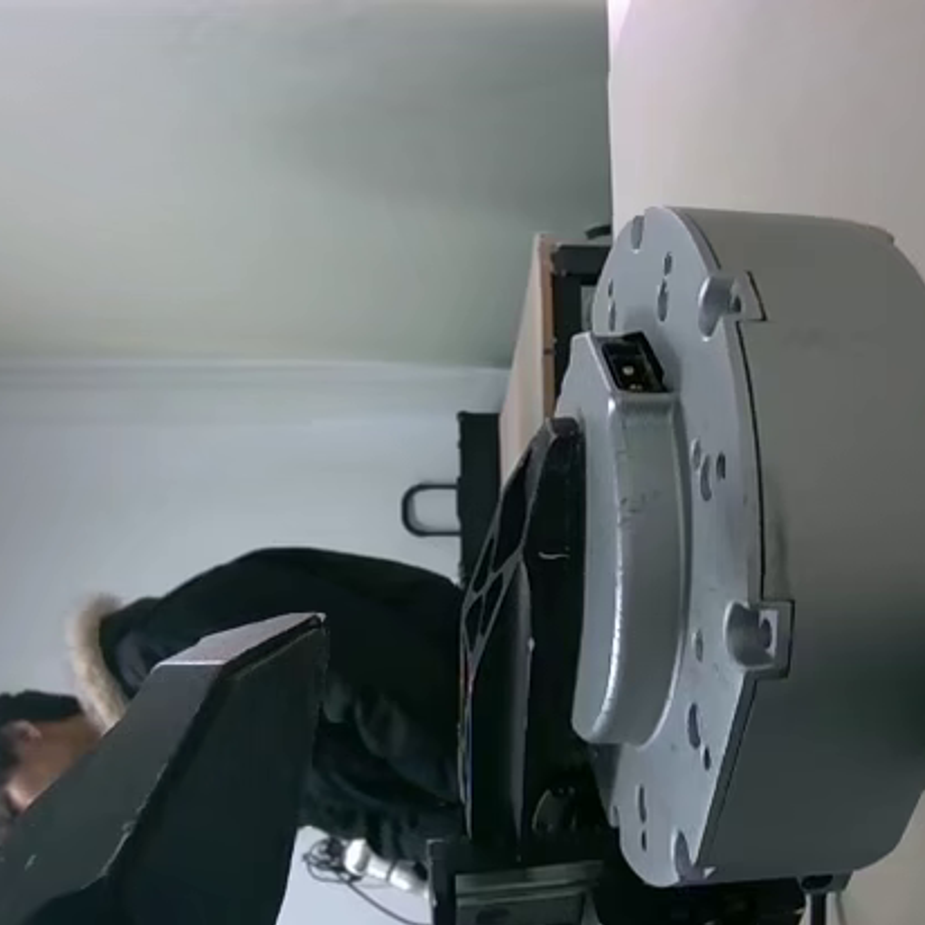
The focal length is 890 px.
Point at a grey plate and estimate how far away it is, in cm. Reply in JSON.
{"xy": [674, 584], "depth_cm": 9.4}
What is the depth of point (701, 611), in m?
0.09
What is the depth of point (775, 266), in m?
0.09
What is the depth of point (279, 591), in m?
0.98
